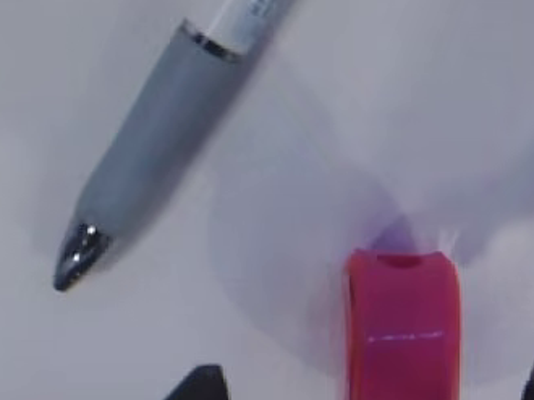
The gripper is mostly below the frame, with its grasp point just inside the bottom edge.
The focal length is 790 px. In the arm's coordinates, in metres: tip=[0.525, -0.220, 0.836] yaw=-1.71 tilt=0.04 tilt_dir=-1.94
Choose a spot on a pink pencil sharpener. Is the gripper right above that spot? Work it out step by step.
Pink pencil sharpener: at (402, 370)
Going straight down, the gripper lands at: (368, 345)
Error right in the image ≈ 0.006 m
Error up in the image ≈ -0.004 m
Image right, in the arm's axes = (cos(yaw), sin(yaw)) = (cos(-1.71), sin(-1.71)) = (-0.139, -0.990)
Image up, in the arm's axes = (-sin(yaw), cos(yaw)) = (0.990, -0.139)
Move = error right · image right + error up · image up = 0.006 · (-0.139, -0.990) + (-0.004) · (0.990, -0.139) = (-0.005, -0.005) m
Target = tip + move = (0.525, -0.220) + (-0.005, -0.005) = (0.520, -0.225) m
Length of the move = √((-0.005)² + (-0.005)²) = 0.007 m
Lined up (within 0.02 m)? 0.007 < 0.02, so yes
